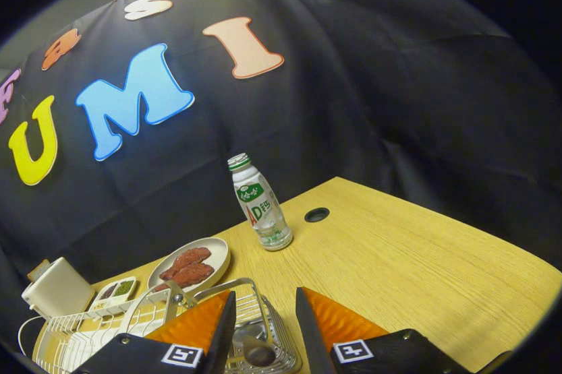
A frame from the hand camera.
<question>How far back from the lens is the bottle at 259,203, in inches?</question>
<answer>Estimated at 14.8 in.</answer>
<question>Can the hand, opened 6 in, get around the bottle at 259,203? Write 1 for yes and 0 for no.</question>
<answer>1</answer>
